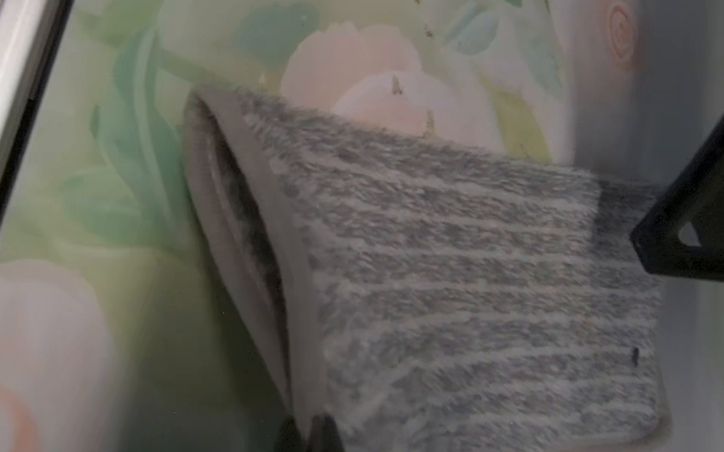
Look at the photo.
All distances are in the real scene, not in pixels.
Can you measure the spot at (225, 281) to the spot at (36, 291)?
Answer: 4.5 cm.
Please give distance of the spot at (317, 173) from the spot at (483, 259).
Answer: 7.6 cm.
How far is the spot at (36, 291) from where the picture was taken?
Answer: 10.5 cm.
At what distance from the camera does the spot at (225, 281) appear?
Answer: 12.9 cm.
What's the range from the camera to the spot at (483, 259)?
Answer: 19.0 cm.
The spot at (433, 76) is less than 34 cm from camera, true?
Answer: Yep.
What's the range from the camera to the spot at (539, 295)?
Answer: 20.7 cm.
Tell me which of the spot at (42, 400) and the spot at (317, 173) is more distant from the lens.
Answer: The spot at (317, 173).
